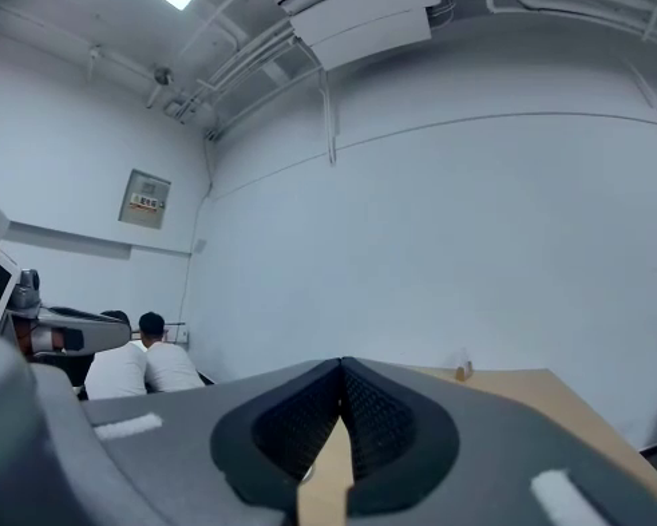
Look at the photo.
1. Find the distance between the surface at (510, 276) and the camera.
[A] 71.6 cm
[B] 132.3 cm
A
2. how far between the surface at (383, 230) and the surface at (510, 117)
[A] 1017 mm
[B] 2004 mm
A
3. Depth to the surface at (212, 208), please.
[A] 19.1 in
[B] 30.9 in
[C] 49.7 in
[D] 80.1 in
D
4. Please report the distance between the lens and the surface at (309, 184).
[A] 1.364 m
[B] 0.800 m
A
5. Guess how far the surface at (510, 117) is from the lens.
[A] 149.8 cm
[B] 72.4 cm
B
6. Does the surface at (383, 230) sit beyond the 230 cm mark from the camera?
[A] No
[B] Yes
A
